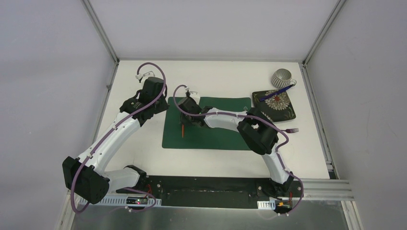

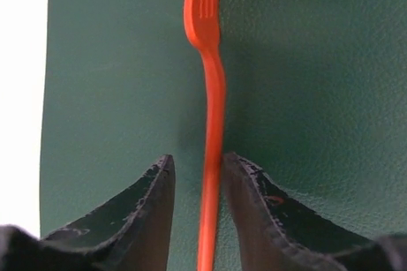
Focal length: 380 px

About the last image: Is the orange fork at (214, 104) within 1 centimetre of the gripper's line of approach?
no

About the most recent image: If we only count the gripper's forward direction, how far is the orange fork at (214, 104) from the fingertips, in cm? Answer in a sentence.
It's 1.0 centimetres.

